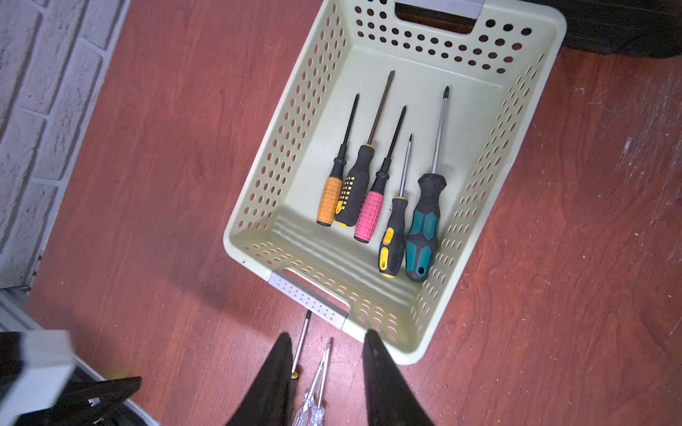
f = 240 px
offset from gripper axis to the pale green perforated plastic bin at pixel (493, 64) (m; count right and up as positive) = (0.17, 0.10)
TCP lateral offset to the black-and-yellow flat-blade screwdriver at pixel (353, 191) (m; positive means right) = 0.03
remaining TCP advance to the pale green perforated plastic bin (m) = 0.22
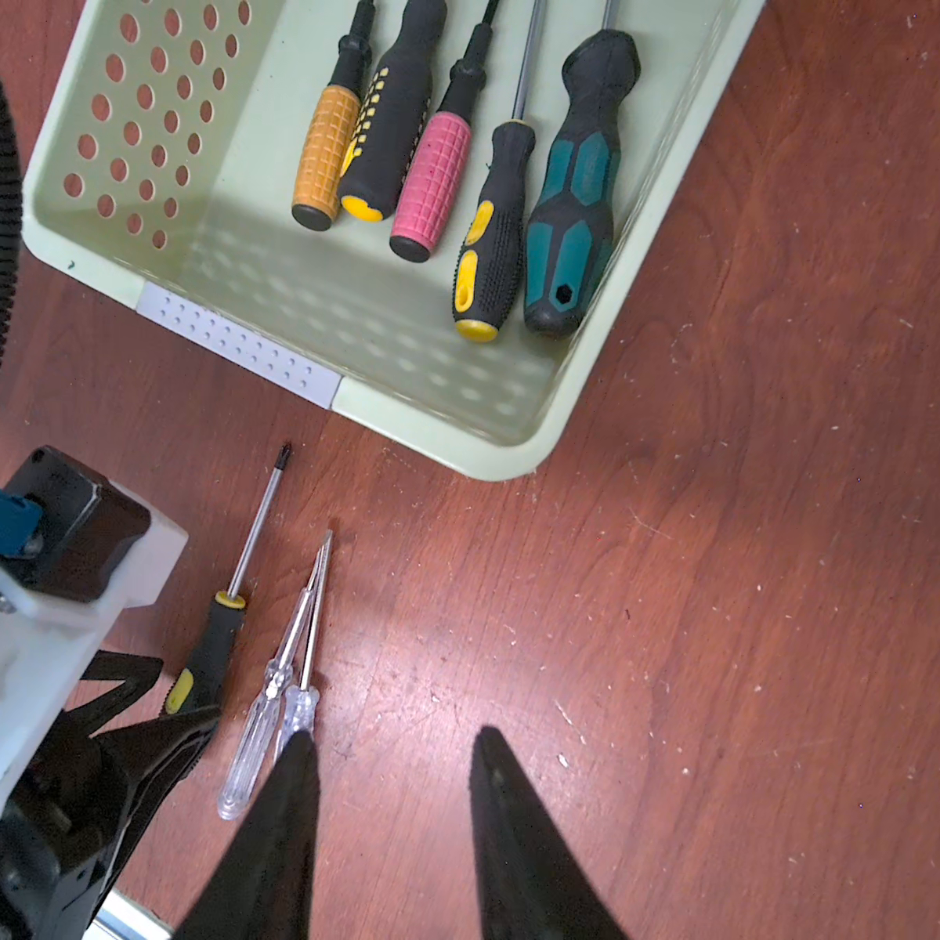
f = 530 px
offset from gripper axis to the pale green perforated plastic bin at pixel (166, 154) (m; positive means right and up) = (-0.10, 0.10)
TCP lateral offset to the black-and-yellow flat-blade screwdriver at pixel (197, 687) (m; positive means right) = -0.09
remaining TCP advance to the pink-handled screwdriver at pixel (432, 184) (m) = 0.18
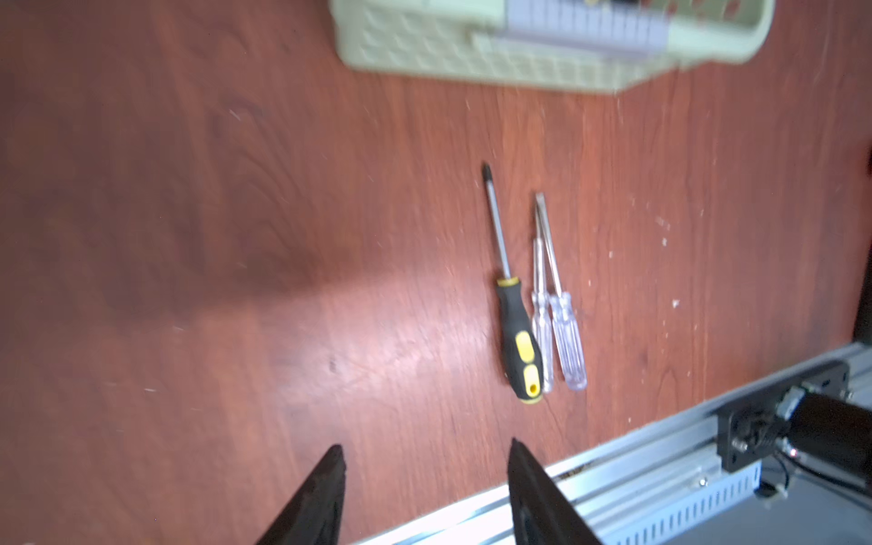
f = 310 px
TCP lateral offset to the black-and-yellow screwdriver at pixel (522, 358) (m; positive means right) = 0.07
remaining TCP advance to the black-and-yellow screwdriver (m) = 0.10
